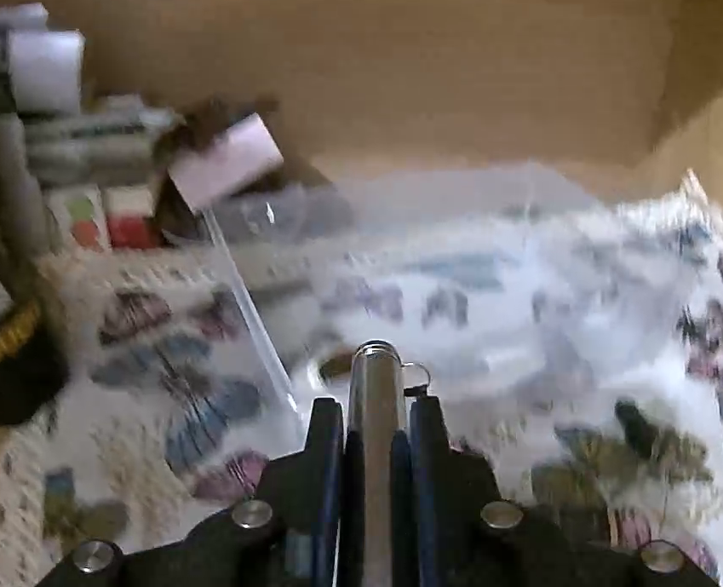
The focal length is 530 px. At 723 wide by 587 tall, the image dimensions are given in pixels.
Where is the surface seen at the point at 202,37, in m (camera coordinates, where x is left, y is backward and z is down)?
(0.117, -0.334, -0.185)

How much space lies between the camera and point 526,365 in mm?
274

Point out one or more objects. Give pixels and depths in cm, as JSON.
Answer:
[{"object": "silver metal cylinder", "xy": [377, 499], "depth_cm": 9.4}]

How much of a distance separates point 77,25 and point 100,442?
28.0cm

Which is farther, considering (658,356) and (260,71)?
(260,71)

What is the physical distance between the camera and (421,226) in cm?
38.5

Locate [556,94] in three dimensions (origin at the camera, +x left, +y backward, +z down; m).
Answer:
(-0.185, -0.449, -0.189)

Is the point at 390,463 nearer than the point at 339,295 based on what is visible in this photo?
Yes

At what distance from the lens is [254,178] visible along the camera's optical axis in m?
0.357

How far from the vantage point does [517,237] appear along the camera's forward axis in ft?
1.370

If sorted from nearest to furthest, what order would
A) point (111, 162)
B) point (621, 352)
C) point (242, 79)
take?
point (111, 162)
point (621, 352)
point (242, 79)

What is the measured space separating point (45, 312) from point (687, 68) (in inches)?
23.80

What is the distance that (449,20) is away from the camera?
381mm

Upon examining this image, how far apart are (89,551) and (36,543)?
176 mm

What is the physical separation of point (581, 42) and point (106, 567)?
515 millimetres

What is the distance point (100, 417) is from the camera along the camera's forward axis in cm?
24.5

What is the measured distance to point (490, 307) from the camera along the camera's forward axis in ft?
1.158

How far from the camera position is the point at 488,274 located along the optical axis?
38.7cm
